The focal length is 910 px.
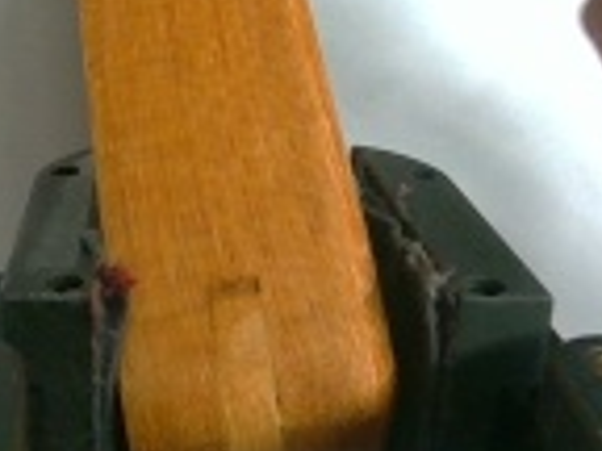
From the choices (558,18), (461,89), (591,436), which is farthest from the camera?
(558,18)

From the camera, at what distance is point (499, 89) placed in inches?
12.75

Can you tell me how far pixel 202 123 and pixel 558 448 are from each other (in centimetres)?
4.1

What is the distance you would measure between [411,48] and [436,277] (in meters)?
0.231

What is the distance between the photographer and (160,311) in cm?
7.9

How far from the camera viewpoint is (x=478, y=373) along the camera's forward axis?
0.080 m

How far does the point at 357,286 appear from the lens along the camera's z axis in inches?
3.20

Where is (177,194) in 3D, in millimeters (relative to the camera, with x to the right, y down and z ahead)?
(-11, -3, 82)

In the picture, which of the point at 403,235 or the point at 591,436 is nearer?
the point at 591,436

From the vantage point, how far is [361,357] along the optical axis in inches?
3.13

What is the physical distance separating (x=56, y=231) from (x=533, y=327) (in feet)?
0.143

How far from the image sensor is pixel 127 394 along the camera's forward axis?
7.7cm

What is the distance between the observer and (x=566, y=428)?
7.5cm

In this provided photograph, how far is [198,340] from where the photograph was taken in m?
0.078

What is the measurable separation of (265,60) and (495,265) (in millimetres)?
28

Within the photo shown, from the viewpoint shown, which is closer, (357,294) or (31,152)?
(357,294)

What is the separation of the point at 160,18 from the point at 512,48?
0.899ft

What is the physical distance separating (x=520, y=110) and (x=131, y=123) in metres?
0.259

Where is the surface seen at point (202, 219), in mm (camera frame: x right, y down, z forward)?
(-9, -1, 82)

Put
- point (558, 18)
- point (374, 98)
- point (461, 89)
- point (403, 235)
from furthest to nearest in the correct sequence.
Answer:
point (558, 18)
point (461, 89)
point (374, 98)
point (403, 235)

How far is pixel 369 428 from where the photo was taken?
7.9cm

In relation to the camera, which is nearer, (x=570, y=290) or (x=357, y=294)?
(x=357, y=294)

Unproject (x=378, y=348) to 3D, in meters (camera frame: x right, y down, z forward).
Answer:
(0.006, 0.011, 0.081)
